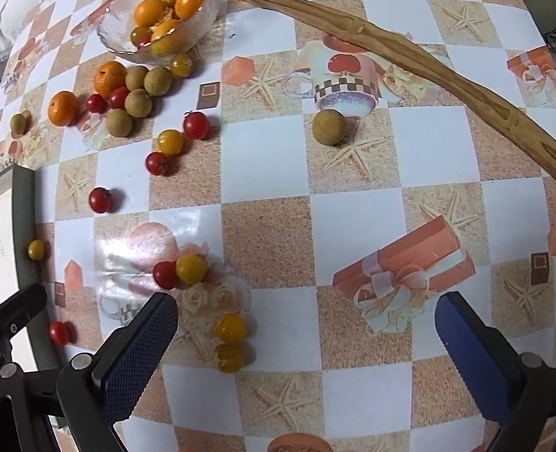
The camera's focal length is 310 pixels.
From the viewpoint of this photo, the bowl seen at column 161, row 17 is 23.4 cm away.
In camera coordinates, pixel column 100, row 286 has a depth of 24.3 cm.
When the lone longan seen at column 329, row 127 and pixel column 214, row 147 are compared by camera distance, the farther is pixel column 214, row 147.
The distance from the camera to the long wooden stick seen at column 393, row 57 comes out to 20.4 cm.
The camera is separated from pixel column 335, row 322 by 20.5 cm.
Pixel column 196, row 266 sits 21.3 cm from the camera.
